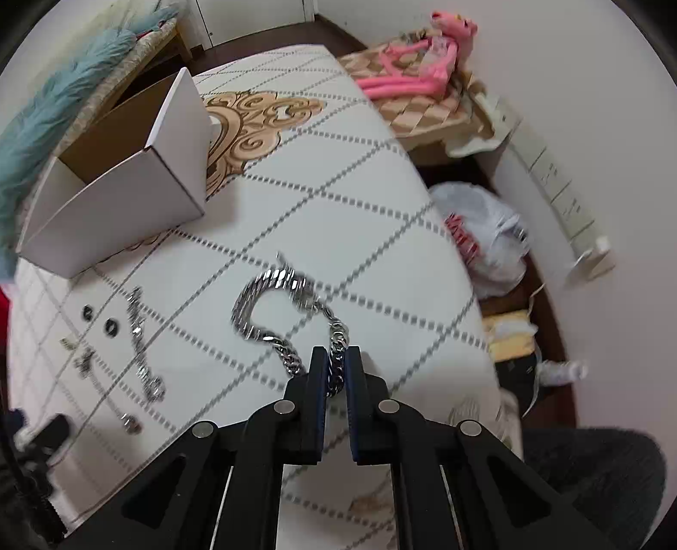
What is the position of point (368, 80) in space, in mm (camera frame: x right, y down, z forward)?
(81, -513, 555)

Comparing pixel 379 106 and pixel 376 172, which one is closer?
pixel 376 172

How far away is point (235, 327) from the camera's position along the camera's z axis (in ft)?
0.455

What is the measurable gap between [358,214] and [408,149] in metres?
0.451

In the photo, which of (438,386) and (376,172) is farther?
(376,172)

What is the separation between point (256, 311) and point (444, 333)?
0.103m

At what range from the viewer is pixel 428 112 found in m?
0.521

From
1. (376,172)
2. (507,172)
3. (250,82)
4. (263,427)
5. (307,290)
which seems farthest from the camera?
(507,172)

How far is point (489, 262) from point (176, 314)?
0.498 meters

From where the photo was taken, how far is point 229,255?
0.508ft

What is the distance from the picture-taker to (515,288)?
22.39 inches

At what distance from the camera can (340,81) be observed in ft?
0.733

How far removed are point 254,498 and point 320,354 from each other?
7.6 centimetres

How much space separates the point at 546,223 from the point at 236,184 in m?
0.612

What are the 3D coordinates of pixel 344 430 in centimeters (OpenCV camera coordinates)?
(0.3, 7.8, 11.7)

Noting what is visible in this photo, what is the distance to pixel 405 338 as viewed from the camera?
0.132 meters

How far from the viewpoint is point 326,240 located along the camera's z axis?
155 mm

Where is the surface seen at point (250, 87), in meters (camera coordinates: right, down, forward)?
(-0.098, -0.213, 0.232)

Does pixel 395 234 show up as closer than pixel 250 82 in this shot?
Yes

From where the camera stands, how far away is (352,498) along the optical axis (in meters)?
0.102

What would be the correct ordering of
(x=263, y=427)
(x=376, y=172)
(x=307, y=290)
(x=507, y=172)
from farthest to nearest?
(x=507, y=172) → (x=376, y=172) → (x=307, y=290) → (x=263, y=427)

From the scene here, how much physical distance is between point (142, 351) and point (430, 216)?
8.15 inches

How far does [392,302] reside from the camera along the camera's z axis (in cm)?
14.0
